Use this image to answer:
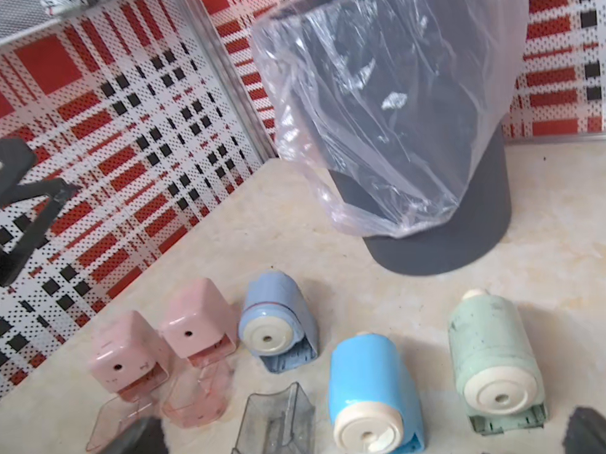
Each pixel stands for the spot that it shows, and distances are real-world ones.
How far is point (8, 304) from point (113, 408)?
305 millimetres

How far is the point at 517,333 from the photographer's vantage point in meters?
0.269

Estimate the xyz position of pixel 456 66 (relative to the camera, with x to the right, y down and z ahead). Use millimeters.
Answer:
(123, -120, 310)

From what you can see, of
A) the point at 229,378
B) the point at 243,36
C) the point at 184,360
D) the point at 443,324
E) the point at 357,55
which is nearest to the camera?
the point at 357,55

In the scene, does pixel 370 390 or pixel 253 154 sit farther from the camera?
pixel 253 154

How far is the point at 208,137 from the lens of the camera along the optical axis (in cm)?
94.3

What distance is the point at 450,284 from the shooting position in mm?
439

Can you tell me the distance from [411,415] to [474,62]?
0.263 metres

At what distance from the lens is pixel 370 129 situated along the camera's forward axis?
33.6 cm

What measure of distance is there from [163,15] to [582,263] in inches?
33.05

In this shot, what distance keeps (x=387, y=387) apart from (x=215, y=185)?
2.436 feet

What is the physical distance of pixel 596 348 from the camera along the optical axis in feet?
1.031

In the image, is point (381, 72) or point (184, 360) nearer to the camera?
point (381, 72)

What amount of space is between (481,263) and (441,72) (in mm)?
219

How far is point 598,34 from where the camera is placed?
0.491m

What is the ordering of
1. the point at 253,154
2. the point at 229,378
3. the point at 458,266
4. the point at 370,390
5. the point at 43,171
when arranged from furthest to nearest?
the point at 253,154
the point at 43,171
the point at 229,378
the point at 458,266
the point at 370,390

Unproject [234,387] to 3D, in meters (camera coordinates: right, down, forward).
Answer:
(-0.070, 0.163, 0.473)

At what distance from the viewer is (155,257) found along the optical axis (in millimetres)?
875

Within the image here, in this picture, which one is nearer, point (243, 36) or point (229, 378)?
point (229, 378)

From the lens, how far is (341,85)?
1.062ft

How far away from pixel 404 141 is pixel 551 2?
36.8 centimetres

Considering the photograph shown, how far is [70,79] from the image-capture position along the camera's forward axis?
29.42 inches

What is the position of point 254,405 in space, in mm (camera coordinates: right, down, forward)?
(-42, 156, 404)
